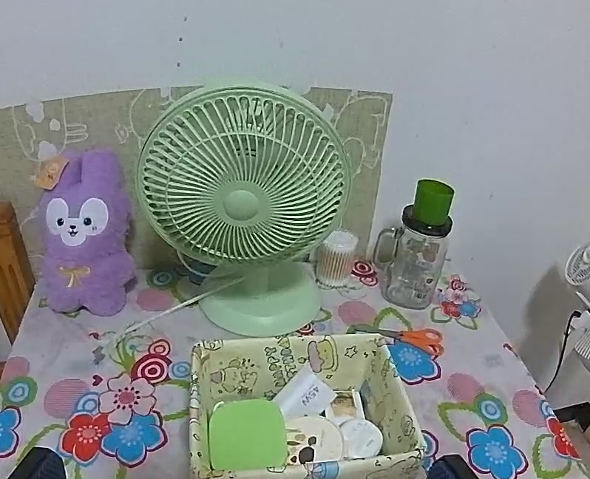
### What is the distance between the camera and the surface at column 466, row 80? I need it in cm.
roughly 66.8 centimetres

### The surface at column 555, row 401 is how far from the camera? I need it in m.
roughly 1.318 metres

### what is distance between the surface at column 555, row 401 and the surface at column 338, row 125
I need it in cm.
roughly 127.2 centimetres

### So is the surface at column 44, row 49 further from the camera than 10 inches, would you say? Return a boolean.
true

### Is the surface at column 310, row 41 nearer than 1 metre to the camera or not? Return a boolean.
true

